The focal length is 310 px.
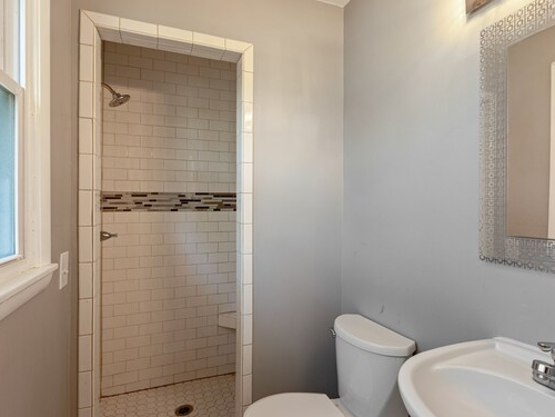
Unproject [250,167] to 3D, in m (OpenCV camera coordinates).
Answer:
(-0.14, -0.22, 1.63)

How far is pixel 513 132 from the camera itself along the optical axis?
0.92 meters

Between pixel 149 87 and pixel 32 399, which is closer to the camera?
pixel 32 399

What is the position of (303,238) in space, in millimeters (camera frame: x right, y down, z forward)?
(150, 168, 1752)

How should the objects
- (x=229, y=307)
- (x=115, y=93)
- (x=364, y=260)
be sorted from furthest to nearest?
(x=229, y=307) → (x=115, y=93) → (x=364, y=260)

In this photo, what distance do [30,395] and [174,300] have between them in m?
1.53

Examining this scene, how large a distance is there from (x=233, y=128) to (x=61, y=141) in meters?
1.45

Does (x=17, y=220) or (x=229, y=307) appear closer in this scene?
(x=17, y=220)

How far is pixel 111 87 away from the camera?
84.5 inches

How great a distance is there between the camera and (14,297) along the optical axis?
0.66 meters

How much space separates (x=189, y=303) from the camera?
7.82 feet

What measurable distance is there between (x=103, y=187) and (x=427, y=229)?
2.02m

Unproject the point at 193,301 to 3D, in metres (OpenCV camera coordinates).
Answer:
(-0.63, 0.70, 2.40)

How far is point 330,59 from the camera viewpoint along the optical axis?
178cm

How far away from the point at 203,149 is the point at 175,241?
0.72 m

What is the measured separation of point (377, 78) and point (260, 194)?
32.7 inches

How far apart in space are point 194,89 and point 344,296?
5.97ft

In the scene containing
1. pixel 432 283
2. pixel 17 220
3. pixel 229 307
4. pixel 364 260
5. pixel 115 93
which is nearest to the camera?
pixel 17 220

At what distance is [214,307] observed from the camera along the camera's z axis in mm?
2451

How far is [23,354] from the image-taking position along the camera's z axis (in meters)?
0.79

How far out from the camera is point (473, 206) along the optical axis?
40.7 inches

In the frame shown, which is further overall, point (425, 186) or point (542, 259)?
point (425, 186)

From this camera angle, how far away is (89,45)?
136 cm
